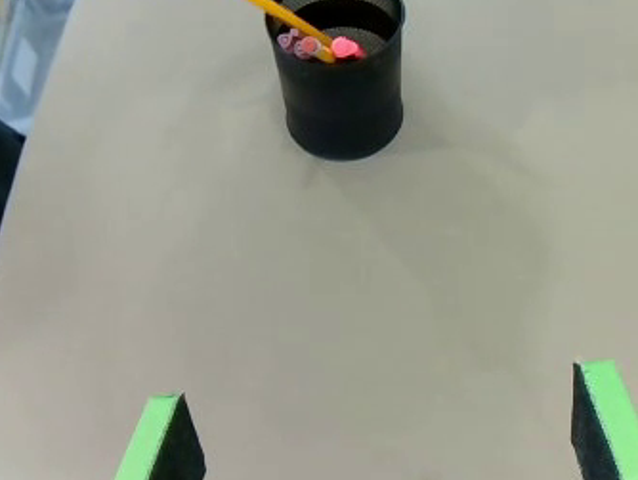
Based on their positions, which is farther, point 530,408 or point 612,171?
point 612,171

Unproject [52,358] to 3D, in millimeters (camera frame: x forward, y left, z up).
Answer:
(420, 172, -77)

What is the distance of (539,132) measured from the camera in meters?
0.456

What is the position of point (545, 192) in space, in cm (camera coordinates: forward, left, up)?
(43.5, -14.8, 3.1)

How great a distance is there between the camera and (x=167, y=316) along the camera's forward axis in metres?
0.425

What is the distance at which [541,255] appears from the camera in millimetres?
417

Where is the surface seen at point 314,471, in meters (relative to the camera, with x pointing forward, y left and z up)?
(0.376, 0.004, -0.130)

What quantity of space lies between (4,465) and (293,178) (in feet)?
0.873

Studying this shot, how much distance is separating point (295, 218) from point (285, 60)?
10.6 centimetres

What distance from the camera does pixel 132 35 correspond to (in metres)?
0.533

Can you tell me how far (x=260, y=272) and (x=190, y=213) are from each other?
0.219 feet

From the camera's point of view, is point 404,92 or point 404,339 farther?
point 404,92

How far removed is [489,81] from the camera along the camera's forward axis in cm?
47.8

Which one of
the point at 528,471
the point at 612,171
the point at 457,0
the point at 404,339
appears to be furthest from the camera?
the point at 457,0

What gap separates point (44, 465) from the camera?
39.0 cm

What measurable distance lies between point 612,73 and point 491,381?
251mm

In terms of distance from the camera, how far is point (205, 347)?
1.359ft

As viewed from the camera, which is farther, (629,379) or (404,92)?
(404,92)

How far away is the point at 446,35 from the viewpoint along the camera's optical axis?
50.0 centimetres

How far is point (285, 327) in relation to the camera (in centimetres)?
41.4

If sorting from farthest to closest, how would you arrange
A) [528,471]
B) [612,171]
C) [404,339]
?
[612,171]
[404,339]
[528,471]

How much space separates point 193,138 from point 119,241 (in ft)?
0.298

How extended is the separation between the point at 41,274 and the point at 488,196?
0.303 m
